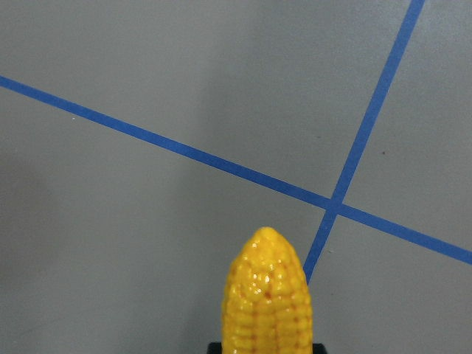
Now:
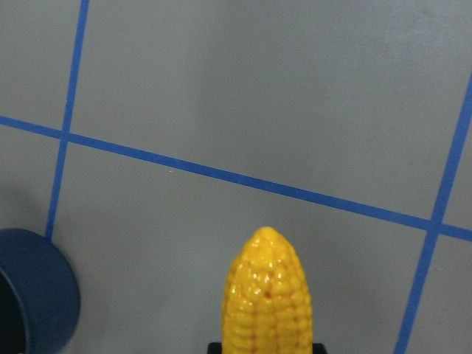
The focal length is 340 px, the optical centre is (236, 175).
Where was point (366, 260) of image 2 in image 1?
hidden
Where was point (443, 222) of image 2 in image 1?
[343, 202]
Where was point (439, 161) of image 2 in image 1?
[348, 136]
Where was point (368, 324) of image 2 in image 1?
hidden
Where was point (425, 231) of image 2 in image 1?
[324, 210]
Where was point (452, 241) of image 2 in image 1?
[350, 224]
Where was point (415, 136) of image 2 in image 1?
[326, 107]
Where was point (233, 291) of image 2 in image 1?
moved
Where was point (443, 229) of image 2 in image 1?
[342, 210]
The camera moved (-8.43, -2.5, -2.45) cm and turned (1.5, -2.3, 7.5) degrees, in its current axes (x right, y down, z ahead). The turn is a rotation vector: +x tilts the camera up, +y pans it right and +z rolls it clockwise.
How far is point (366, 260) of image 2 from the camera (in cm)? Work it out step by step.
Same point in image 1: hidden, so can't triangulate
Estimated depth ≈ 32.8 cm
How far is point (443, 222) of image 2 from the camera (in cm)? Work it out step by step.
Same point in image 1: (343, 202)
Lens distortion: small
Corrected for the turn = (343, 202) rotated by (-1.5, 2.3, -7.5) degrees = (362, 196)
Shift in x = 362 − 443 = -81 px
Pixels from centre = 362 − 236 = 126 px
Depth = (focal length × move right − pixels from centre × move ahead) ÷ shift = (340 × (-8.43) − 126 × (-2.45)) ÷ (-81) = (-2866.2 − (-308.7)) ÷ (-81) = -2557.5 ÷ (-81) = 31.6 cm
